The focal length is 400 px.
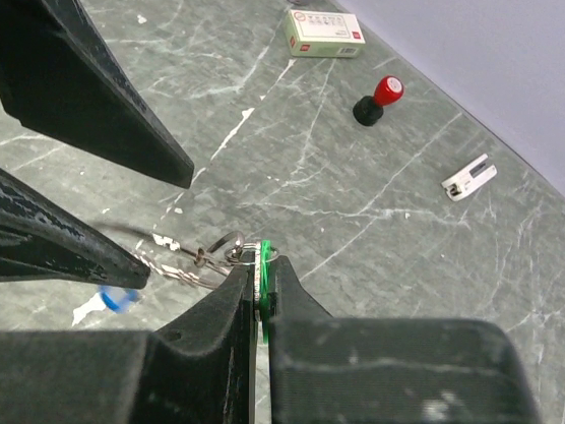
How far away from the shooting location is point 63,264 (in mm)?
117

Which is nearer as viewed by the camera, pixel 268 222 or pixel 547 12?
pixel 268 222

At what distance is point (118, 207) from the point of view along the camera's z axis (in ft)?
1.37

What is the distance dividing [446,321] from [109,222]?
422 millimetres

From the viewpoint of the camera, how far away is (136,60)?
0.48m

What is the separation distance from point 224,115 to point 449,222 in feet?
1.18

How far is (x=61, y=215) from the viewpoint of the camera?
0.12 m

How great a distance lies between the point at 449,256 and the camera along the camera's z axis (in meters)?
0.57

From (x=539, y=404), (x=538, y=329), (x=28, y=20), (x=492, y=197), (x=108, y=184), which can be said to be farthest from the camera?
(x=492, y=197)

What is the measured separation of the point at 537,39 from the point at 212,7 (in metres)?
0.47

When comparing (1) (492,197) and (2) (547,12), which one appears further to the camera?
(1) (492,197)

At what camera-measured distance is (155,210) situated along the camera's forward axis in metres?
0.43

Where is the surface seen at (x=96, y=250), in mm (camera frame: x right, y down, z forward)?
(-57, 12, 121)

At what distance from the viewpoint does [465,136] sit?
0.67m

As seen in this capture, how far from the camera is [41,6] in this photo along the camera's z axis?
0.379 feet

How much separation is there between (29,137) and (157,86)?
15.1cm

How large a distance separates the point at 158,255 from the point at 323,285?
194mm

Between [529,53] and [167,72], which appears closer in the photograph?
[167,72]

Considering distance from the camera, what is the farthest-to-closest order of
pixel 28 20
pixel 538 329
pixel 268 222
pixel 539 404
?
pixel 538 329 > pixel 539 404 > pixel 268 222 > pixel 28 20

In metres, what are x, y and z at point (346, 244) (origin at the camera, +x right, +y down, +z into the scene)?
(0.081, 0.041, 0.510)

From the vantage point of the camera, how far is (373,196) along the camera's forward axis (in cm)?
55.3

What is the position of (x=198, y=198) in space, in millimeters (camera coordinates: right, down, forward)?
(-95, -15, 455)

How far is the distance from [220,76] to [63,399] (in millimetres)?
531
